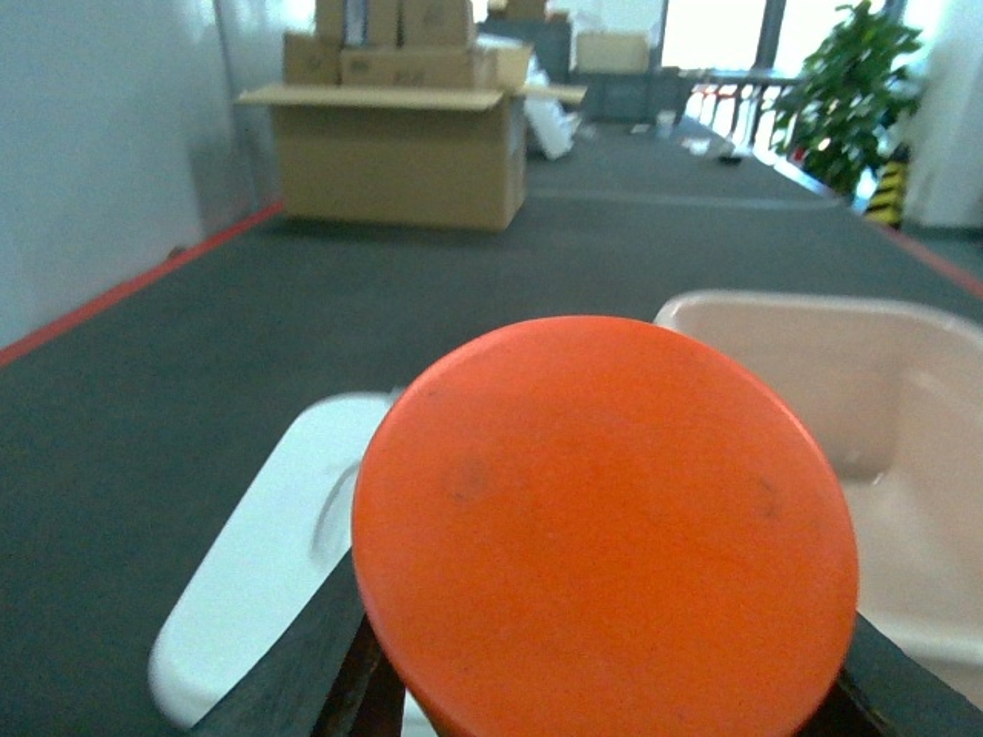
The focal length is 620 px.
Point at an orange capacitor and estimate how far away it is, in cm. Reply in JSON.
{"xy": [607, 530], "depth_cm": 6.0}
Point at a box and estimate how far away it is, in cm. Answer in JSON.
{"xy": [876, 416], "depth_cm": 48.8}
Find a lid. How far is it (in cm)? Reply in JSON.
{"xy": [278, 570], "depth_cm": 42.9}
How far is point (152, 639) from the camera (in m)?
0.386
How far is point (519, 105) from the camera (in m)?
1.201
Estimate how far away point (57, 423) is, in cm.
59.9
